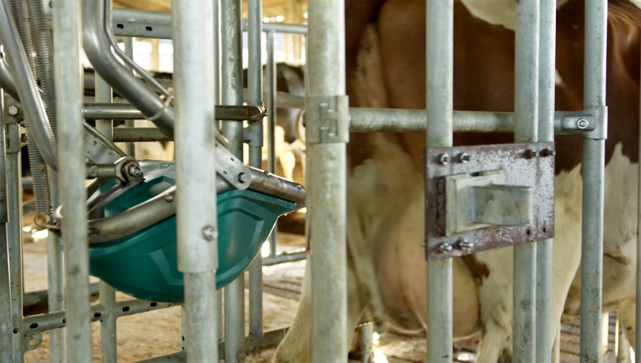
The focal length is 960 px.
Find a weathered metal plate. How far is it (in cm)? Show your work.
Location: (513, 175)
Edge pixels: (426, 220), (553, 169)
Span in pixels = √((553 - 426)² + (220 - 169)²) = 137 px
Real span ≈ 26.3 cm
Distance = focal length · real span / span in pixels = 960 · 26.3 / 137 = 184.3 cm
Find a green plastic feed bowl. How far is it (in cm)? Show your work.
Location: (158, 241)
Edge pixels: (91, 262), (293, 208)
Span in pixels = √((293 - 91)² + (262 - 208)²) = 209 px
Real span ≈ 40.2 cm
Distance = focal length · real span / span in pixels = 960 · 40.2 / 209 = 184.7 cm
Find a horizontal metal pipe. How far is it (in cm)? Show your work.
Location: (138, 114)
Edge pixels: (84, 111), (265, 113)
Span in pixels = √((265 - 84)² + (113 - 111)²) = 181 px
Real span ≈ 43.1 cm
Distance = focal length · real span / span in pixels = 960 · 43.1 / 181 = 228.6 cm
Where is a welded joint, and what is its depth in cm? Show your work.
Location: (327, 119)
Edge pixels: (325, 143), (329, 95)
Span in pixels = √((329 - 325)² + (143 - 95)²) = 48 px
Real span ≈ 7.9 cm
Distance = focal length · real span / span in pixels = 960 · 7.9 / 48 = 158.0 cm
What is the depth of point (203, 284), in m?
1.558
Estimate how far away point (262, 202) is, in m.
1.903
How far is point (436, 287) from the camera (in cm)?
176.6
